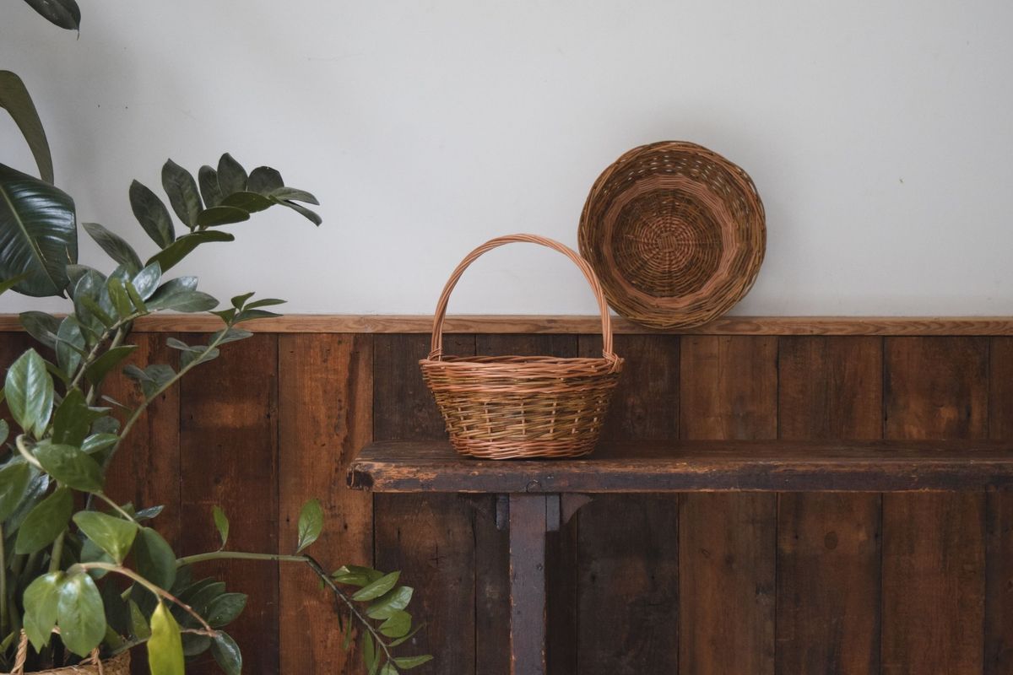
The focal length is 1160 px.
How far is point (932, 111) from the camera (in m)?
1.96
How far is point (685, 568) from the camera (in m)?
1.91
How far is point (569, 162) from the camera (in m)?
1.94
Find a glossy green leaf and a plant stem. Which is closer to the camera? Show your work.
Glossy green leaf: at (187, 247), depth ≈ 154.3 cm
Plant stem: at (312, 567), depth ≈ 169.9 cm
Compare the depths: 154.3 < 169.9
Closer: glossy green leaf
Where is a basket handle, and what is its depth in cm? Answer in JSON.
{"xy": [531, 241], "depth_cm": 167.2}
